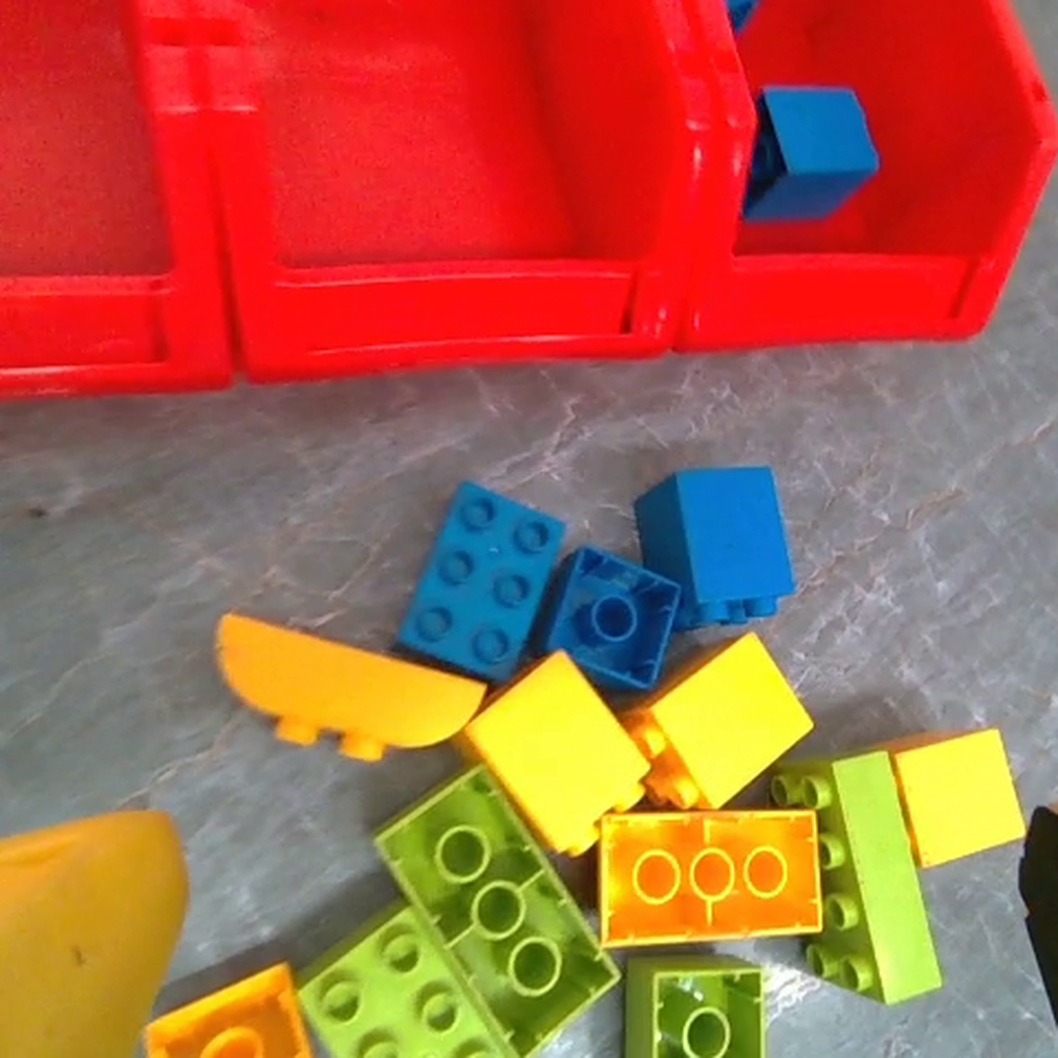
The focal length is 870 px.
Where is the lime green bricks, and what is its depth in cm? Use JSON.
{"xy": [494, 893], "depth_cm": 21.6}
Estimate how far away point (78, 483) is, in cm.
22.4
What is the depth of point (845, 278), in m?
0.265
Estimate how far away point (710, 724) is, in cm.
22.9
